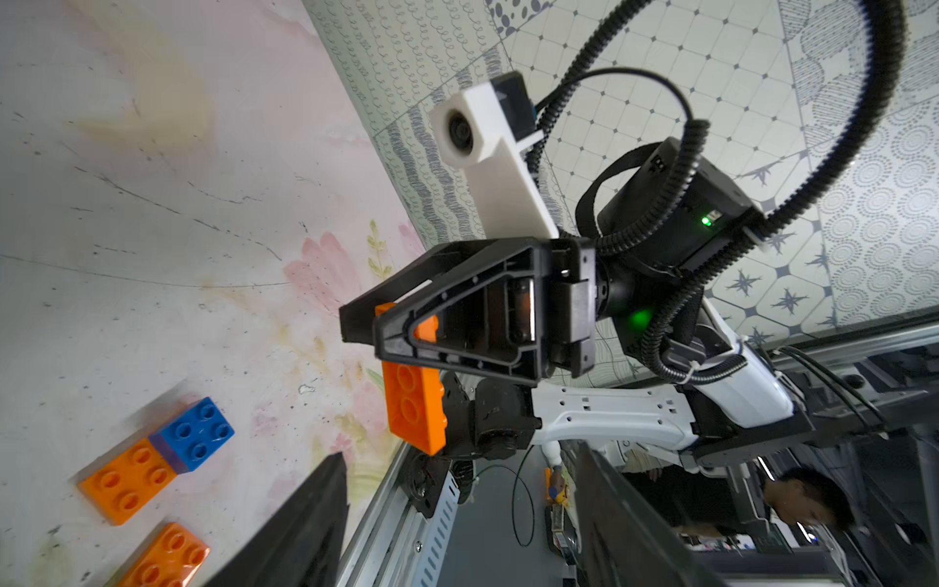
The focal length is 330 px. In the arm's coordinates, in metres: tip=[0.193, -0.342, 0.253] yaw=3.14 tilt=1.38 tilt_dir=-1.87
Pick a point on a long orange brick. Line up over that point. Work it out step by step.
Long orange brick: pixel (413, 406)
Where the gripper would land: (115, 545)
Offset right in the picture ≈ 0.029 m
Offset up in the picture ≈ 0.041 m
Picture right, in the arm's axes = (cos(yaw), sin(yaw)) = (cos(3.14), sin(3.14)) = (-1.000, 0.002)
Picture up, in the arm's axes = (-sin(yaw), cos(yaw)) = (-0.002, -1.000)
Move = offset right × picture right + offset up × picture up = 0.029 × (-1.000, 0.002) + 0.041 × (-0.002, -1.000) = (-0.029, -0.041) m
Target = tip + move = (0.193, -0.342) + (-0.029, -0.041) = (0.164, -0.383) m
Distance to move = √((-0.029)² + (-0.041)²) = 0.050 m
Lined up to begin with (within 0.02 m)? 0.050 ≥ 0.02, so no
